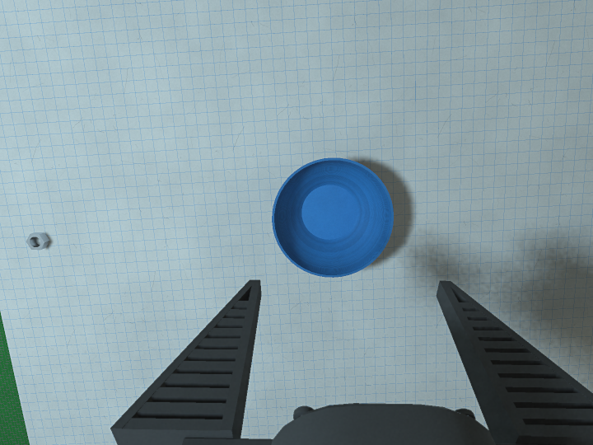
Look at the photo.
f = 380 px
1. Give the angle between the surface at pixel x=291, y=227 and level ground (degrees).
50 degrees
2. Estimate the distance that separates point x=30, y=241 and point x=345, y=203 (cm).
25.3 cm
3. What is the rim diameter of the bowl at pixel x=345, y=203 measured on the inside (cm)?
8.3 cm
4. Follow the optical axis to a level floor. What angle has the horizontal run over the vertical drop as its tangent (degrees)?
11 degrees
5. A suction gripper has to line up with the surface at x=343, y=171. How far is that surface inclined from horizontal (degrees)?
53 degrees
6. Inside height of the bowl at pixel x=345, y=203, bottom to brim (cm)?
2.9 cm
